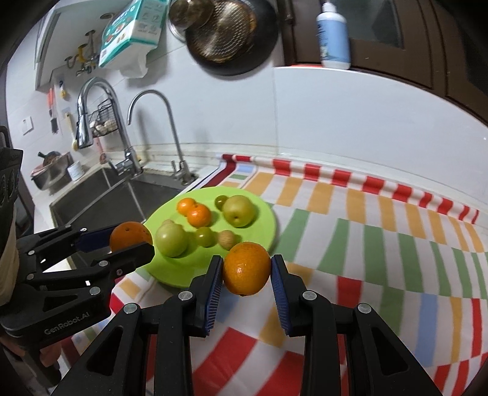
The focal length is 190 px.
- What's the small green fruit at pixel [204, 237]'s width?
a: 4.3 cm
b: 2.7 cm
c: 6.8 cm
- b
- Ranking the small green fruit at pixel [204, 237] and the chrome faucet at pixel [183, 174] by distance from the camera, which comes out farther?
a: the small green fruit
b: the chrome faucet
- b
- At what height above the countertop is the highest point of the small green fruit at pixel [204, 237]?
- 2.8 cm.
